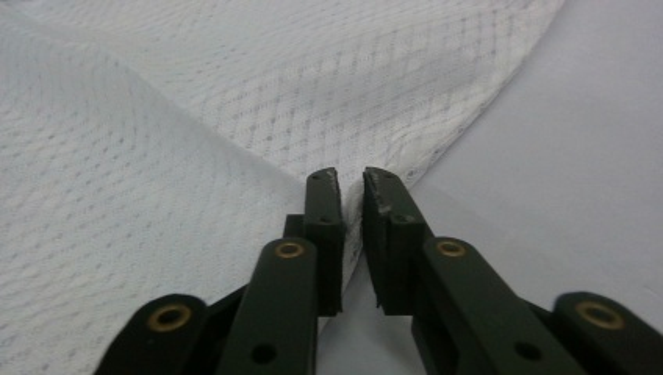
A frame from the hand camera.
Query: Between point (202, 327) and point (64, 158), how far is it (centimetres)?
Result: 12.5 centimetres
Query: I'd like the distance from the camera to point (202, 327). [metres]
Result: 0.055 metres
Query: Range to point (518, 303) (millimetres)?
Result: 54 millimetres
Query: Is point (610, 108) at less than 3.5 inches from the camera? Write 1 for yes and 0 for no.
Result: 0
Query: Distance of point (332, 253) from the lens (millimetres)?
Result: 74 millimetres
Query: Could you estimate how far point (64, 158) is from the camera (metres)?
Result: 0.137 metres
